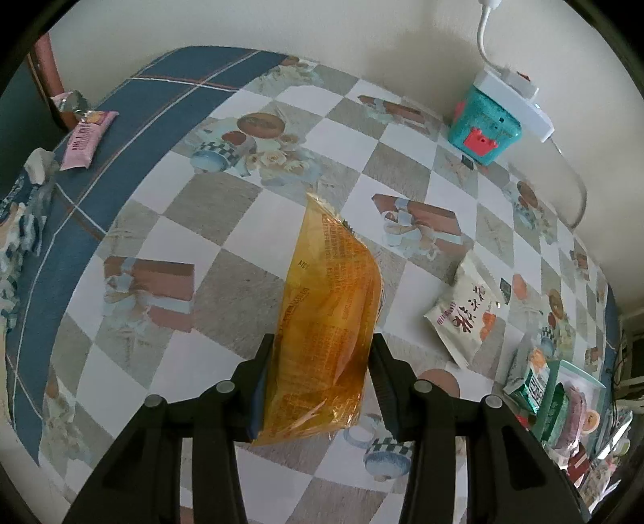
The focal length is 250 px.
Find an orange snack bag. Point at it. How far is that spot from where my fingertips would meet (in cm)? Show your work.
Where the fingertips would meet: at (320, 341), depth ≈ 13.1 cm
Orange snack bag: at (332, 290), depth ≈ 9.9 cm
Ahead = object depth - fingertip depth = 9.9 - 13.1 = -3.2 cm
Right of the fingertips ≈ 0.5 cm
Down from the fingertips ≈ -3.0 cm
Total distance = √(ahead² + right² + down²) = √((-3.2)² + 0.5² + (-3.0)²) = 4.4 cm
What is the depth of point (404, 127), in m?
0.25
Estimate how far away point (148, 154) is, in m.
0.18
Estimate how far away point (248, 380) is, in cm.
7.8
